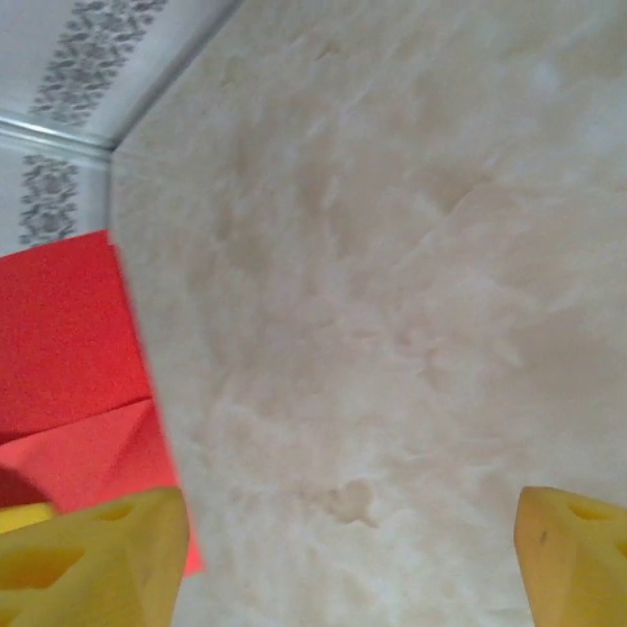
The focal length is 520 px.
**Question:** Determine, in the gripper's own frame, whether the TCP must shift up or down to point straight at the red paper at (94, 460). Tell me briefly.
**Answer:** Move down.

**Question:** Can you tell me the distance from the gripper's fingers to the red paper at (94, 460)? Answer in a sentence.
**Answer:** The red paper at (94, 460) is located 21.8 cm from the end effector's fingertips.

